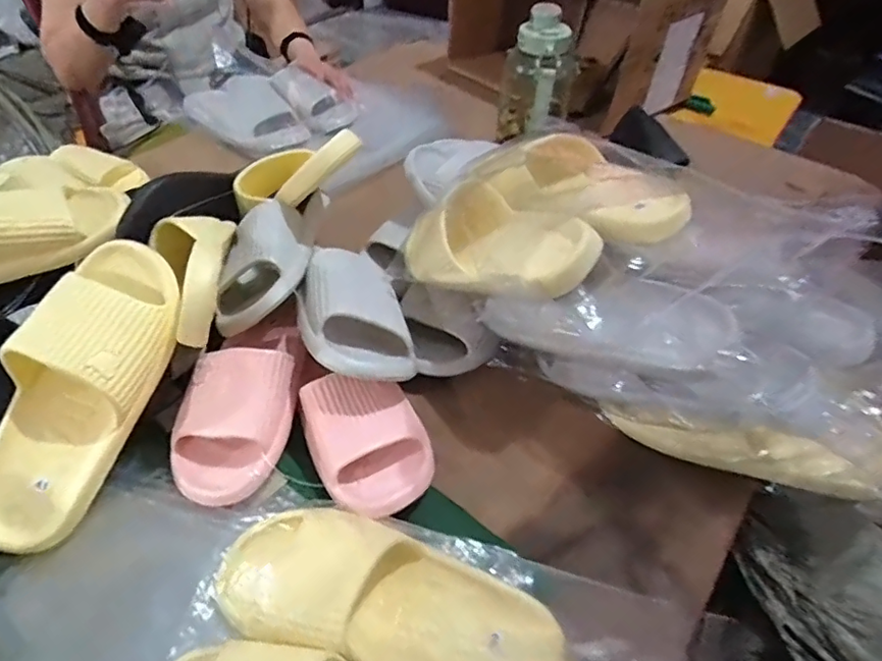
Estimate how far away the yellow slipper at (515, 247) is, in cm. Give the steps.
Edges: (416, 220), (581, 282)
True size across the line of sight: about 16.9 cm
Size in the image = sqrt((581 - 416)^2 + (282 - 220)^2) = 176 px
Focal length: about 580 px
Distance from the camera = focal length * true size / size in the image = 580 * 16.9 / 176 = 55.7 cm
